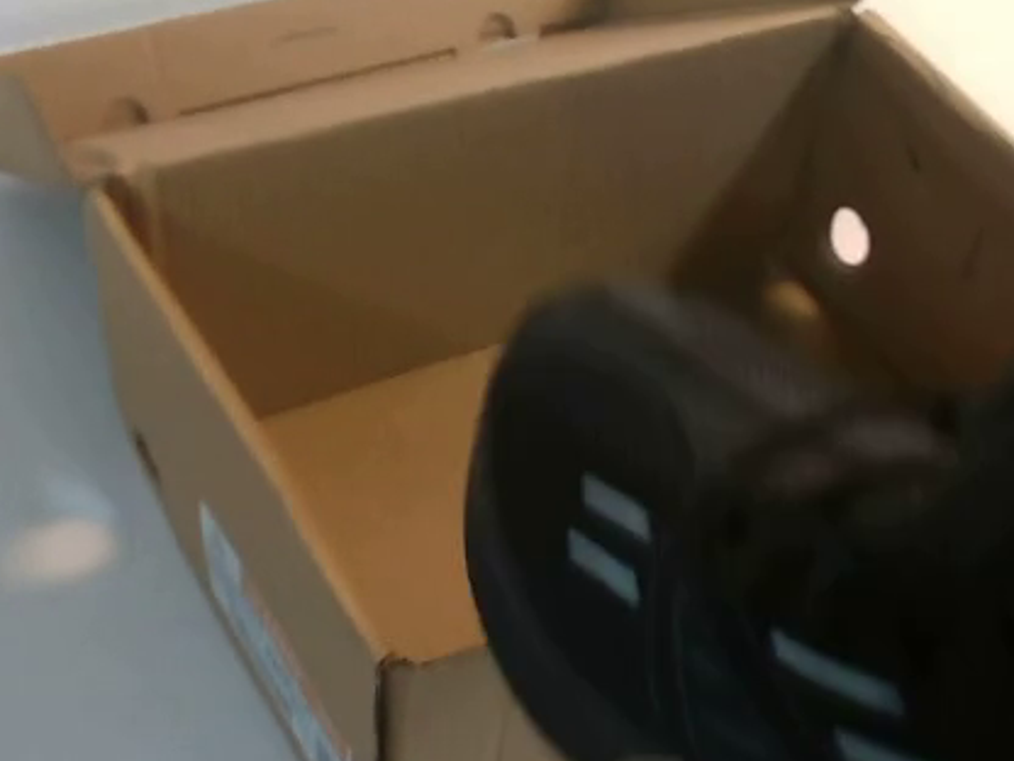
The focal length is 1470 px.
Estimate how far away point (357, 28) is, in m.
0.699
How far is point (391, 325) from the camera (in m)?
0.589
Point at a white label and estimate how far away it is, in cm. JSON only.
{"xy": [249, 618], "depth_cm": 48.1}
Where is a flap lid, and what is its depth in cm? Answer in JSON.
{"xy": [32, 101], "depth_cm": 53.9}
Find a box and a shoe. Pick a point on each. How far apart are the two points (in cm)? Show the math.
Box: at (337, 184), depth ~ 52.7 cm
Shoe: at (1012, 747), depth ~ 22.0 cm
Difference across the image ~ 22.5 cm
Depth difference = 52.7 - 22.0 = 30.7 cm
Distance = sqrt(difference across the image**2 + depth difference**2) = sqrt(22.5**2 + 30.7**2) = 38.1 cm
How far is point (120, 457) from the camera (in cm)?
56.9
